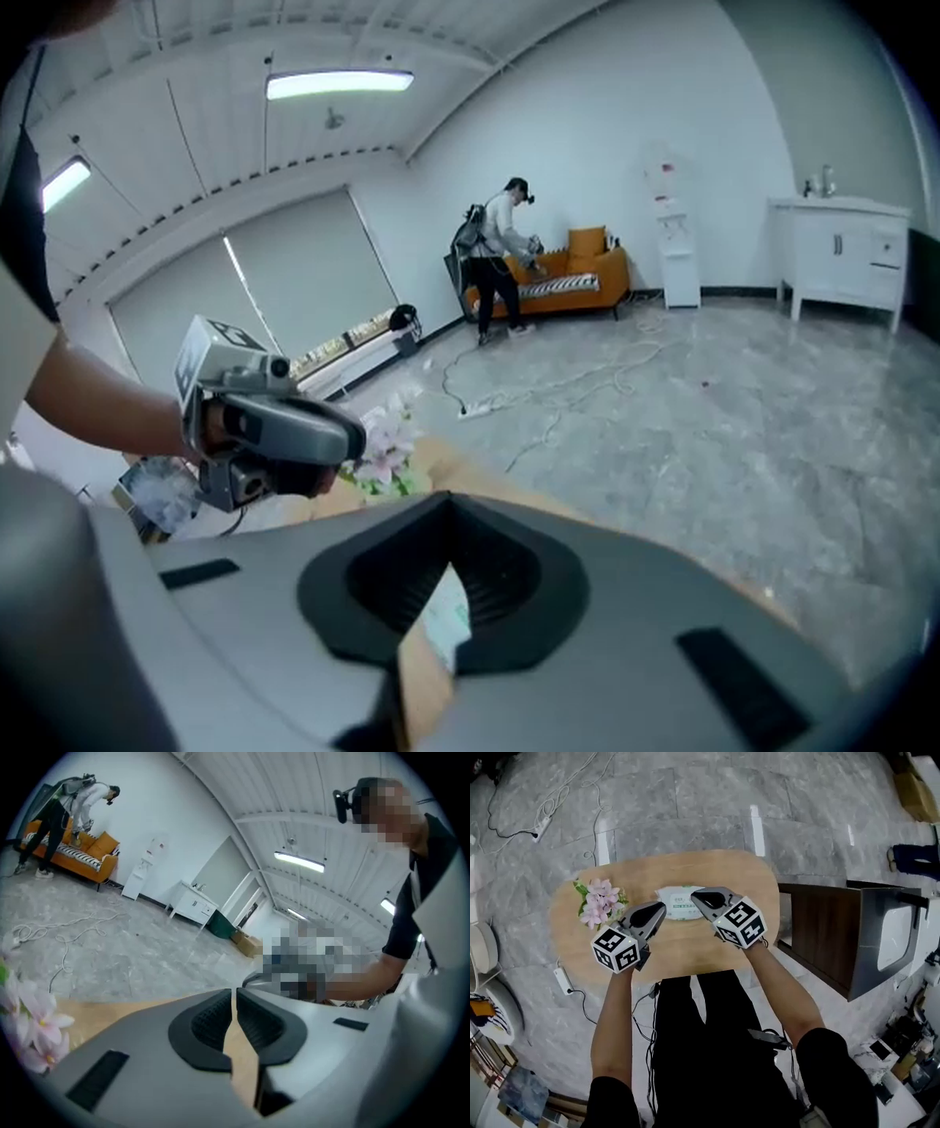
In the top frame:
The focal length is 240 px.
Q: How far away does point (383, 319) sit from the point where this was shot? A rough figure will do.
A: 11 feet
Q: For this image, is point (330, 304) less than 13 feet away from the camera? Yes or no?
A: yes
Q: What depth does the camera see point (585, 293) at? A rough figure will do.
A: 6 feet
Q: Of the two, point (393, 418) and point (484, 195), which is closest to the camera?
A: point (393, 418)
